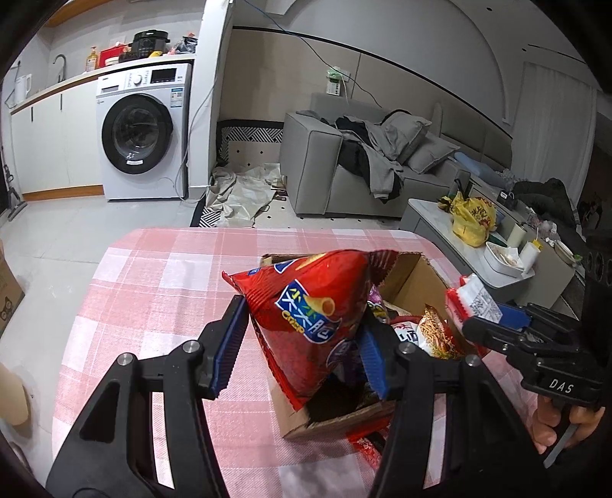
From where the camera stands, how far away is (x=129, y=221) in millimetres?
1446

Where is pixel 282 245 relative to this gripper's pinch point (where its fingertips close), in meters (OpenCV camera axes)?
(-0.036, -0.028, 0.390)

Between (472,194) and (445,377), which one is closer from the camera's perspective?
(445,377)

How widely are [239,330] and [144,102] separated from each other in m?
1.878

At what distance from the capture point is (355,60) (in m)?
2.037

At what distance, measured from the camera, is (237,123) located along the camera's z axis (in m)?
2.202

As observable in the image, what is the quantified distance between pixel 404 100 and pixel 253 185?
2187mm

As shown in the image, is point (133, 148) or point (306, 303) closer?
point (306, 303)

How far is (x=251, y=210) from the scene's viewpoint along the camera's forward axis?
170.7cm

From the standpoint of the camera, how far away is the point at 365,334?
0.303ft

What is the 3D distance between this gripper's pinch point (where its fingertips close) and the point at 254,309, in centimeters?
2.7

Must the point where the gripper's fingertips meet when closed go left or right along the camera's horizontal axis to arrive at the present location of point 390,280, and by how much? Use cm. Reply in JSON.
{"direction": "right", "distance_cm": 14.1}

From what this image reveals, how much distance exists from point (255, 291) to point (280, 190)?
204.0cm

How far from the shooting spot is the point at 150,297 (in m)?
0.337

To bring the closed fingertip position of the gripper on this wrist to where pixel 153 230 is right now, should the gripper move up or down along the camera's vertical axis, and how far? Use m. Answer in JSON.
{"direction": "up", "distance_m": 0.064}

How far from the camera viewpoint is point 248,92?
208.6 centimetres

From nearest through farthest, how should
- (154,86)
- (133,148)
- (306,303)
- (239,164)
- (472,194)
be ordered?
(306,303) < (154,86) < (133,148) < (472,194) < (239,164)

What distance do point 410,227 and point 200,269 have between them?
48.27 inches

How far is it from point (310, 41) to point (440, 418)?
2.907 meters

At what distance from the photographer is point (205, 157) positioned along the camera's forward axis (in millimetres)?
1692

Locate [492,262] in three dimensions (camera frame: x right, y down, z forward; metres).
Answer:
(0.898, 0.092, 0.821)

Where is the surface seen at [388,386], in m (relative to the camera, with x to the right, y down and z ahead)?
(0.029, 0.047, 0.063)

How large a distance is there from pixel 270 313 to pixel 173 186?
1.927m

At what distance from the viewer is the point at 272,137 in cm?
235.4

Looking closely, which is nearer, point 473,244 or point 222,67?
point 473,244

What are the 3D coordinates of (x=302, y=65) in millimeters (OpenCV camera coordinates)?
(32, -1892, 2016)

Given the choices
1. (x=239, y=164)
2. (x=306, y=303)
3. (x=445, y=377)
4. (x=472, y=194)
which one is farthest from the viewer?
(x=239, y=164)
